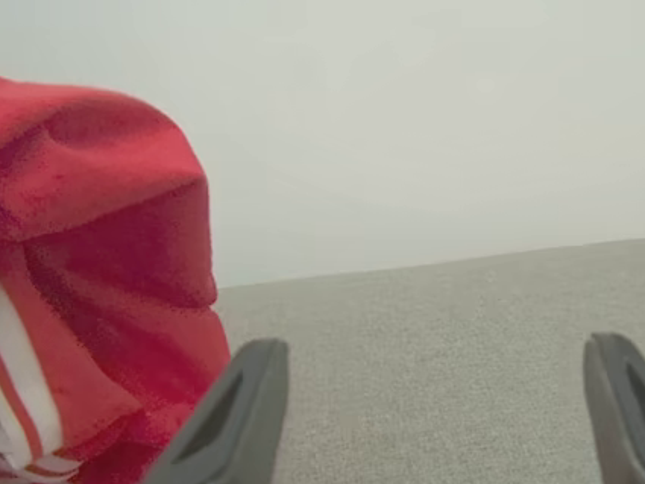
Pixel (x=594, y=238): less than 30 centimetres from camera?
Nope.
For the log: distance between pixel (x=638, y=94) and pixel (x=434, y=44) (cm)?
About 19.3 centimetres apart.
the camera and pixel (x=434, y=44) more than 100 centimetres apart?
Nope.
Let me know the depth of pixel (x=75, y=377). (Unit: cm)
22.8 centimetres from the camera.
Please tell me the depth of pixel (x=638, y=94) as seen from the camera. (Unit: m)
It's about 0.661 metres away.
